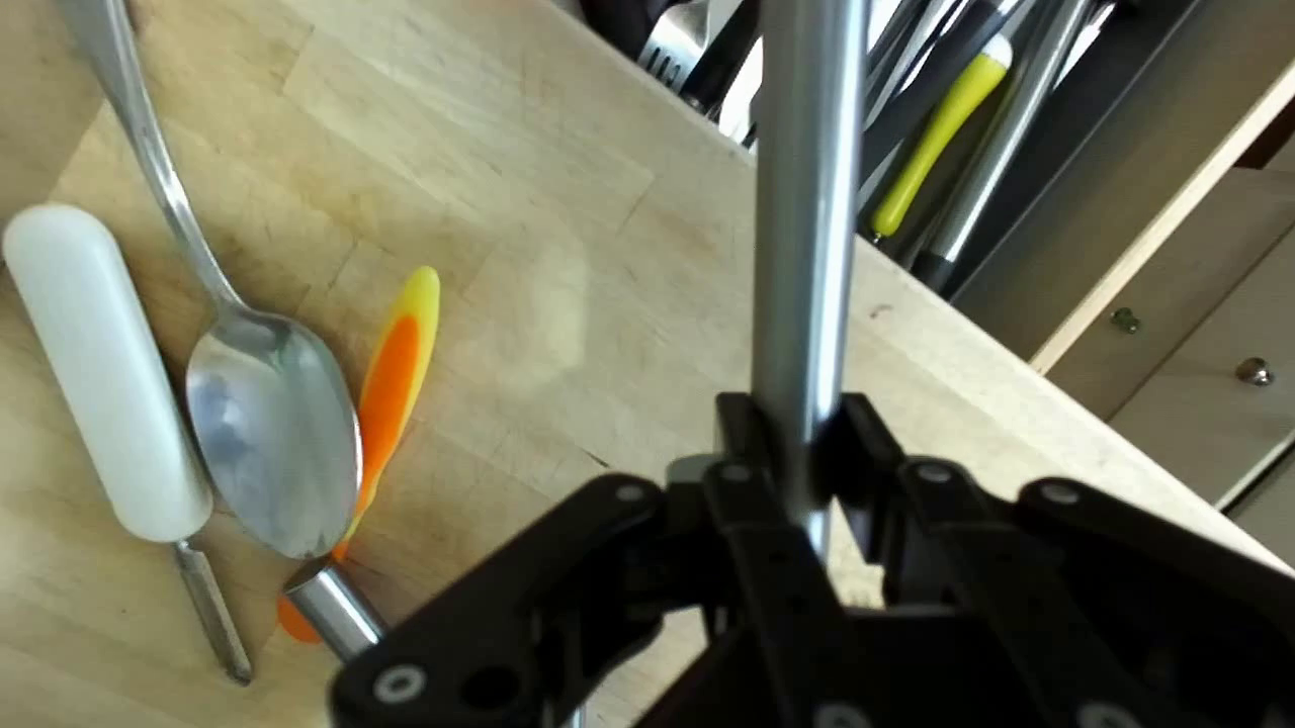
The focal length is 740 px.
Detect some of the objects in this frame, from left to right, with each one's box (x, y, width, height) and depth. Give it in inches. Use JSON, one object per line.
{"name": "metal spoon", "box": [59, 0, 301, 558], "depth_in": 8.9}
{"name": "orange and yellow utensil", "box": [277, 267, 163, 375], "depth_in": 9.1}
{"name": "metal cylindrical handle", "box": [283, 557, 103, 104], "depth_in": 9.9}
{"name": "metal fork", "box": [637, 0, 71, 93], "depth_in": 14.1}
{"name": "yellow handled utensil", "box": [871, 34, 142, 204], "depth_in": 14.8}
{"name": "metal drawer knob", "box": [1234, 357, 41, 29], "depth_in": 30.6}

